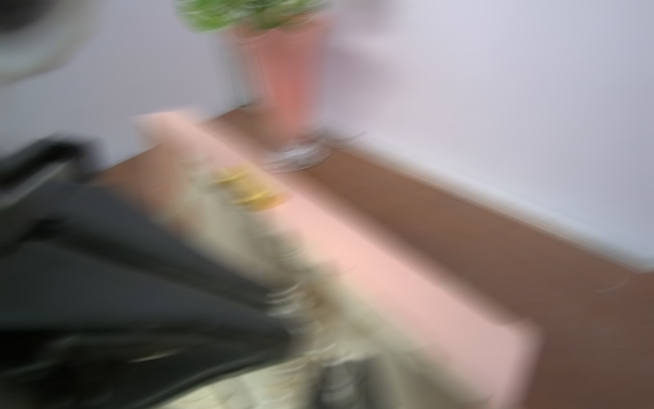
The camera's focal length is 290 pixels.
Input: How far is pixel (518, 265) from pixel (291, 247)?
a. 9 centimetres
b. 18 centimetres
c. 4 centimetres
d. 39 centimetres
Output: d
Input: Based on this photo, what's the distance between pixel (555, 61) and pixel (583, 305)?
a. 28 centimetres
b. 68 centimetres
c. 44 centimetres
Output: a
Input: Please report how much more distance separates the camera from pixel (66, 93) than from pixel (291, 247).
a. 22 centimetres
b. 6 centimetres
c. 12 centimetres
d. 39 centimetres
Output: d
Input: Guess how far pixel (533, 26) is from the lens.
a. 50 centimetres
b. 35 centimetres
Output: b
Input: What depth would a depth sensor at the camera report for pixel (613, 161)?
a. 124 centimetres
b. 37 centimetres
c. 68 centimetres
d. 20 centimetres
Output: b
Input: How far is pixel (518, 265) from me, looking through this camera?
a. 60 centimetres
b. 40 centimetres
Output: b
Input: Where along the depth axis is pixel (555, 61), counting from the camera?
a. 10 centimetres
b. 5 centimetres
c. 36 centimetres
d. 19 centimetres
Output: c
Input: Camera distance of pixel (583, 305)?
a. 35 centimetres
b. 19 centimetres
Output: a
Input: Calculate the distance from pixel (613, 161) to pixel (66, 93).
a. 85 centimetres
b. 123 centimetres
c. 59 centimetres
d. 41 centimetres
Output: a
